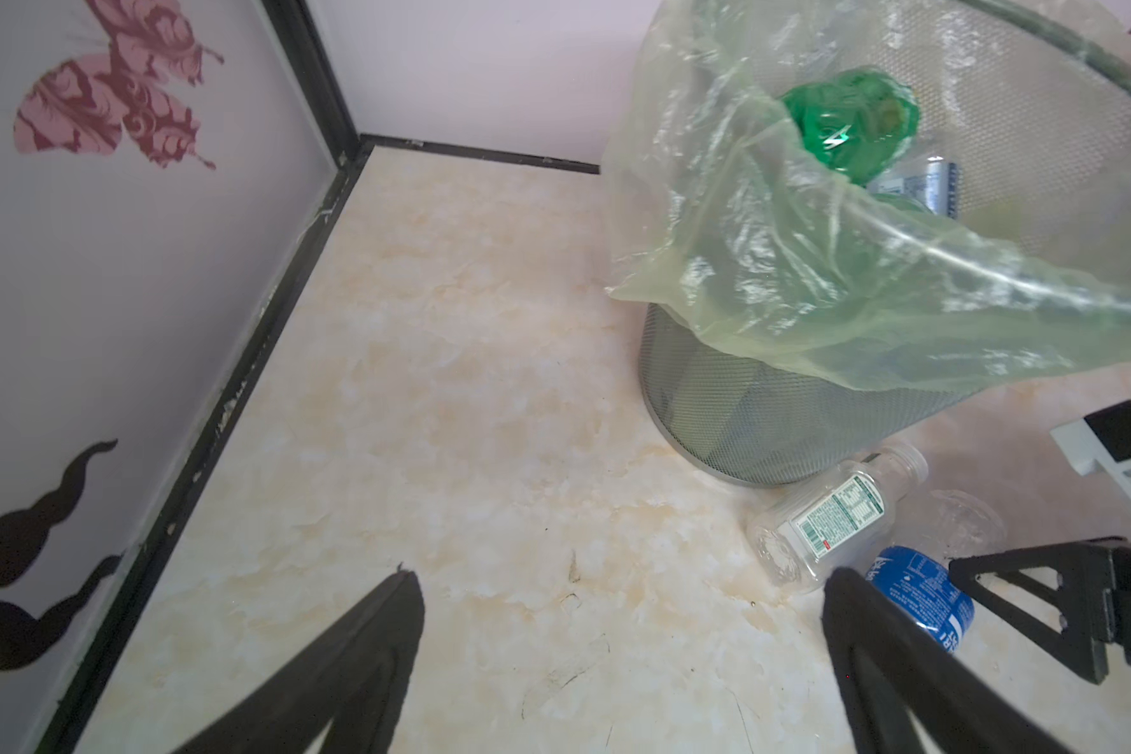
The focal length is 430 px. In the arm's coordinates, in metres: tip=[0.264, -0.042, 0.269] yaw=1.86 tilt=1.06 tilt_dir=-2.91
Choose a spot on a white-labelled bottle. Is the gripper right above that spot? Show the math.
White-labelled bottle: pixel (825, 526)
Spot straight below the gripper: (579, 643)
Offset right in the image ≈ 0.176 m
Offset up in the image ≈ 0.065 m
Image right, in the arm's axes = (cos(yaw), sin(yaw)) = (cos(1.86), sin(1.86)) = (-0.285, 0.958)
Image up, in the arm's axes = (-sin(yaw), cos(yaw)) = (-0.958, -0.285)
Move = offset right × image right + offset up × image up = 0.176 × (-0.285, 0.958) + 0.065 × (-0.958, -0.285) = (-0.112, 0.150) m
Goal = tip + move = (0.264, -0.042) + (-0.112, 0.150) = (0.152, 0.108) m
Length of the move = √((-0.112)² + 0.150²) = 0.187 m
Lined up (within 0.02 m)? 0.187 ≥ 0.02, so no
